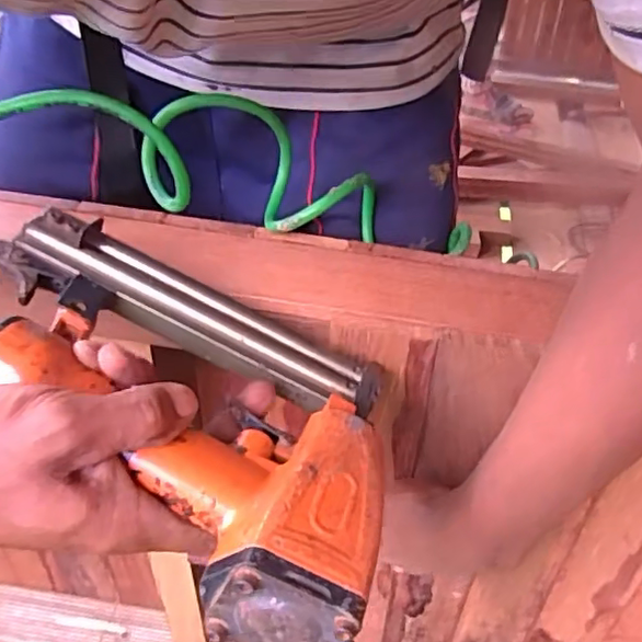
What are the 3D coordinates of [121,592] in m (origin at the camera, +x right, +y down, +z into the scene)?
(-0.243, 0.337, 0.850)

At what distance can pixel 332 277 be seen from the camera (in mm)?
429

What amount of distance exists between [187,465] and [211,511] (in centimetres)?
2.2

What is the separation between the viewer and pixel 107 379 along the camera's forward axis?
30.9 centimetres

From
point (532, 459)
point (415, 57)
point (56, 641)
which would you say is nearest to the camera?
point (532, 459)

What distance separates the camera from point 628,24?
0.183 metres

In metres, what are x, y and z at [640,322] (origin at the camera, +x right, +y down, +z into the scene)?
(0.128, 0.001, 0.247)

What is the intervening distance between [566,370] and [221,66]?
0.326 metres

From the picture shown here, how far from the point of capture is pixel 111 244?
1.246 ft

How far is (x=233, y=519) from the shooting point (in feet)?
0.935

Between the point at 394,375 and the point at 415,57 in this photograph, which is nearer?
the point at 394,375

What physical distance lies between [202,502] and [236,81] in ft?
1.038

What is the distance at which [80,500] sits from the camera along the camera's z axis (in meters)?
0.263

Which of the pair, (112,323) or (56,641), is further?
(56,641)

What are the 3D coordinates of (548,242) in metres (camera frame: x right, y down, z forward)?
(0.626, -0.214, 1.721)

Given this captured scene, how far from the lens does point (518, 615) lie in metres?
0.567

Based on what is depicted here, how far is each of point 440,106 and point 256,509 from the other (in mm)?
352

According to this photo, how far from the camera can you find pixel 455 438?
43.5 cm

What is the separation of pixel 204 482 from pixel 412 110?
0.322 m

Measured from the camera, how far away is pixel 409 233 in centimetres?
50.6

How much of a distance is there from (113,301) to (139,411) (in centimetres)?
10.8

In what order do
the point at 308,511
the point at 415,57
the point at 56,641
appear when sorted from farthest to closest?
1. the point at 56,641
2. the point at 415,57
3. the point at 308,511

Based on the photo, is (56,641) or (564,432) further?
(56,641)
